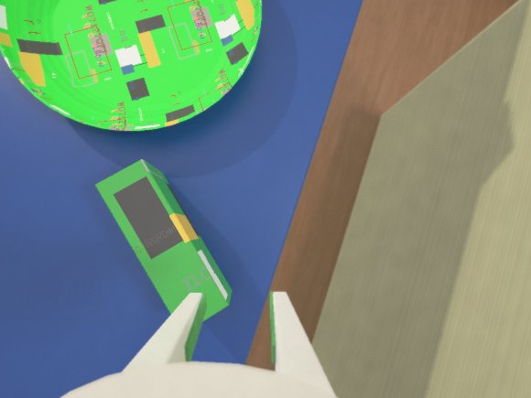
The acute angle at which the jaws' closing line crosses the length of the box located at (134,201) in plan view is 59°.
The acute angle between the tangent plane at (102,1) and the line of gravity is 90°.
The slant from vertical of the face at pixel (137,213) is 90°.
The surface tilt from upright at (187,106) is 54°.
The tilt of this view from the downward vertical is 7°.
